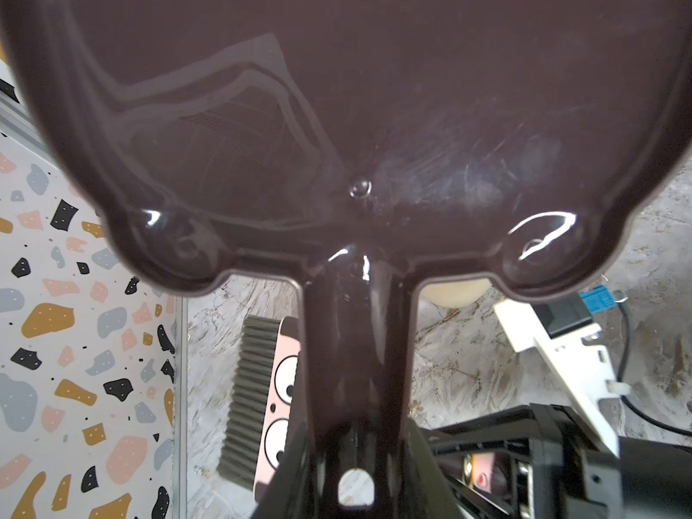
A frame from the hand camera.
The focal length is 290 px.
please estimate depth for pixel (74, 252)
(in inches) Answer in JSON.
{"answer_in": 18.2}
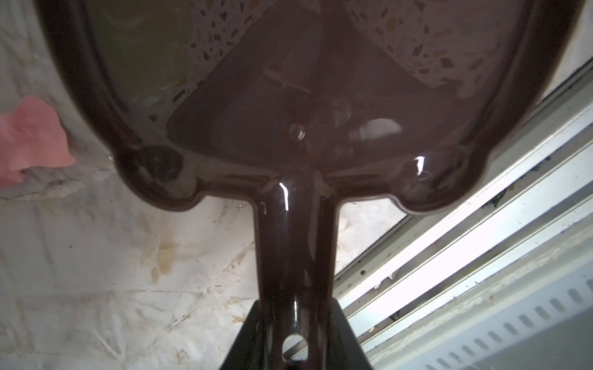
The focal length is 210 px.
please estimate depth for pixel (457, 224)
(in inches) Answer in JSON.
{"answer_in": 5.1}
